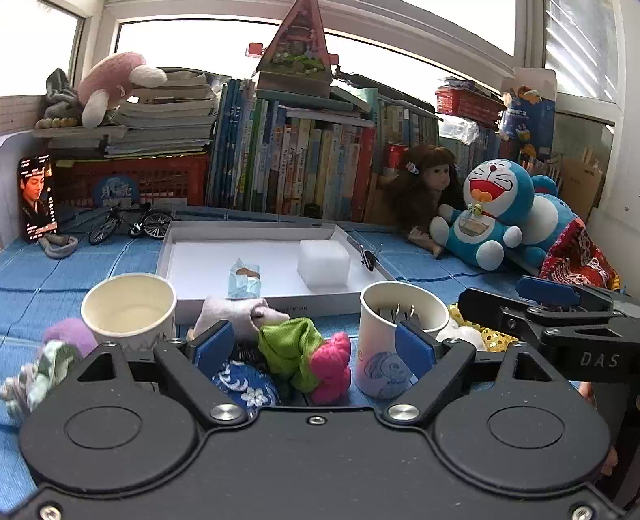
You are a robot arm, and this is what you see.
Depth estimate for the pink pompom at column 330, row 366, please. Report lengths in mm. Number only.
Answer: 218
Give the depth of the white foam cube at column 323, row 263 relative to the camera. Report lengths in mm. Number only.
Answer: 404
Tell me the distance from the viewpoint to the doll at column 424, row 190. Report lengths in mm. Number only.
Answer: 640
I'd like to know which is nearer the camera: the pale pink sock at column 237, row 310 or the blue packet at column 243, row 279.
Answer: pale pink sock
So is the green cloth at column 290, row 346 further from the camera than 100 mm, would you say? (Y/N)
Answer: Y
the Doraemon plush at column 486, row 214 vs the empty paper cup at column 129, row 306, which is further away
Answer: Doraemon plush
